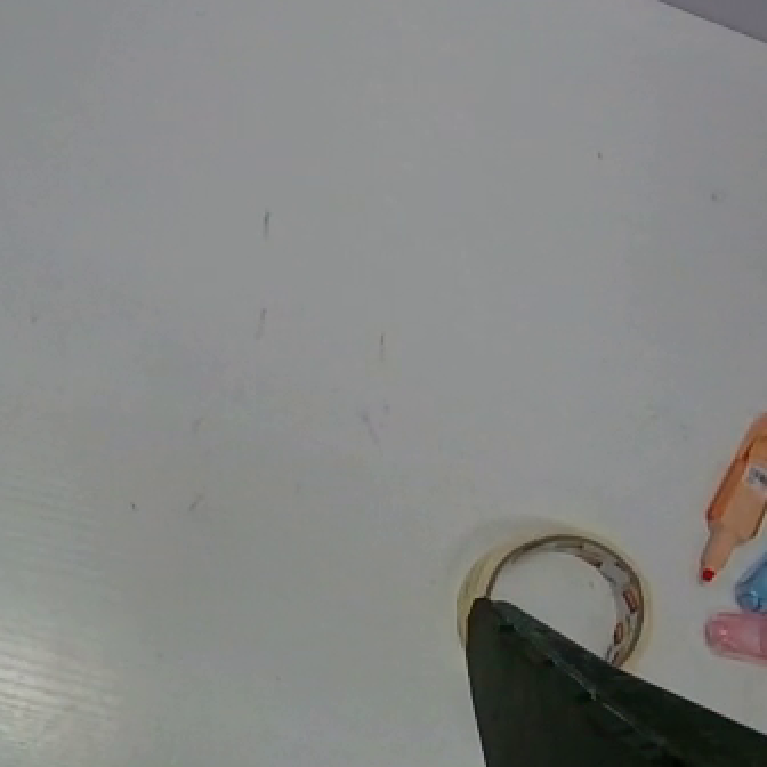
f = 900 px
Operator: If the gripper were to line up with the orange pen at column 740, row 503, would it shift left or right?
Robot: right
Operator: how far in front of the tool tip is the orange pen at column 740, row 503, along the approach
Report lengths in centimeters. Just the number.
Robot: 22.9
